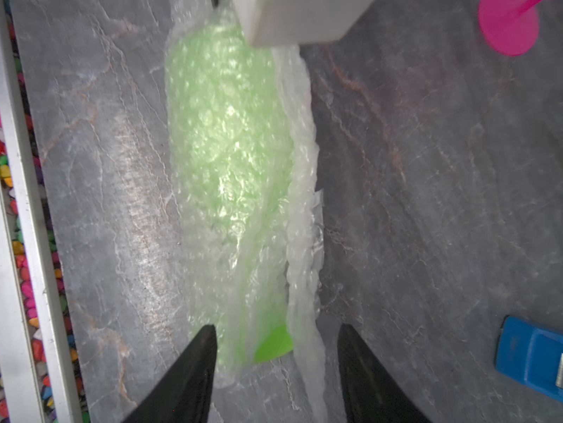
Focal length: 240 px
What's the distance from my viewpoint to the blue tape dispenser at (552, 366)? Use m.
0.207
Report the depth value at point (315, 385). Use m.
0.211
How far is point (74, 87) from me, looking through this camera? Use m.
0.185
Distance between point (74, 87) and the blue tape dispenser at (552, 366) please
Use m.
0.450
